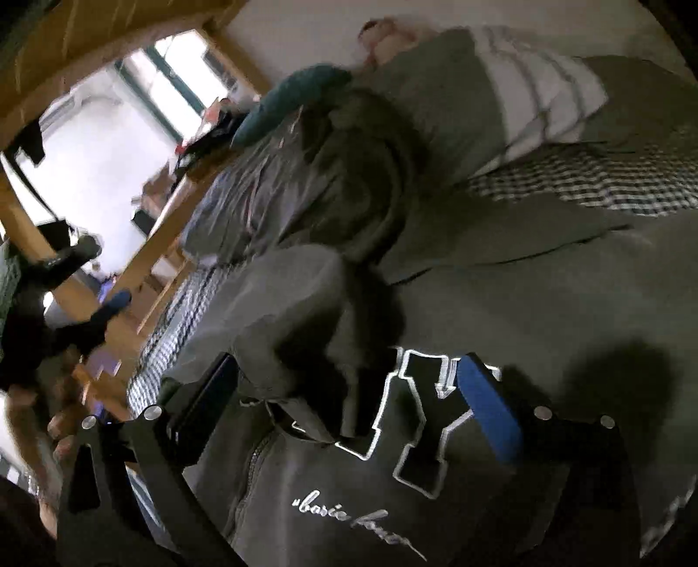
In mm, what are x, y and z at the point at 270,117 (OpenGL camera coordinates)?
(-237, 493, -658)

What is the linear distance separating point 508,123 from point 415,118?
125 millimetres

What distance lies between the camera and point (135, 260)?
58.1cm

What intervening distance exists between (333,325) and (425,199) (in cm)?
21.2

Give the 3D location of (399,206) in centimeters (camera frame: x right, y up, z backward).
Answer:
(6.2, 10.0, -33.1)

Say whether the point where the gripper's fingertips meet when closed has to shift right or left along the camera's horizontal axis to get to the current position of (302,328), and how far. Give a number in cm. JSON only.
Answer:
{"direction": "left", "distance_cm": 3.7}

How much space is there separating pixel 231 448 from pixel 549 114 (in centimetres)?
50.1

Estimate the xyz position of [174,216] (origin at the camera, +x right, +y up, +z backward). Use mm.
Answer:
(-547, 210, -690)

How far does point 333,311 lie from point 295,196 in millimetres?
269

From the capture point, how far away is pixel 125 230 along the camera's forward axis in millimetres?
1403

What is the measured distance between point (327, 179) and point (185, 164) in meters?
0.918

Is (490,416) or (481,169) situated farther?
(481,169)

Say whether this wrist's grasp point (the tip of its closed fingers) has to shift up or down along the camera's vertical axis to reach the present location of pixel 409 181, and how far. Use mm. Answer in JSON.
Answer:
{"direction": "up", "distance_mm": 171}

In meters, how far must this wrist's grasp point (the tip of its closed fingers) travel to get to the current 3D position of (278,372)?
0.073

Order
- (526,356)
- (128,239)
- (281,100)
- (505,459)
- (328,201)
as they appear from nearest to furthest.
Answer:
(505,459), (526,356), (328,201), (281,100), (128,239)

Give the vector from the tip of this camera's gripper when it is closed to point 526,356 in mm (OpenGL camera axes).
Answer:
(123, -15, -28)

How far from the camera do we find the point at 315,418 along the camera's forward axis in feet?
0.571

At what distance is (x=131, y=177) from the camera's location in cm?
134.1

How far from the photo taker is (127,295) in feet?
0.624

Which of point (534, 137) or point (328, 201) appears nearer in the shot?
point (534, 137)

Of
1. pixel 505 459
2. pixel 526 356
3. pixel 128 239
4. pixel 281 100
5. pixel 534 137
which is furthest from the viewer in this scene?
pixel 128 239

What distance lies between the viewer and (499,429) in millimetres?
69

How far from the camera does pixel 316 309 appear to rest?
0.677 feet

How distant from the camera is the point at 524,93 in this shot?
0.209m

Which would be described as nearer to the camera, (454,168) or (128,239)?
(454,168)

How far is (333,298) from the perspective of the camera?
21.3 centimetres

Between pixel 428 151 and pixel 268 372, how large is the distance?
1.035 feet
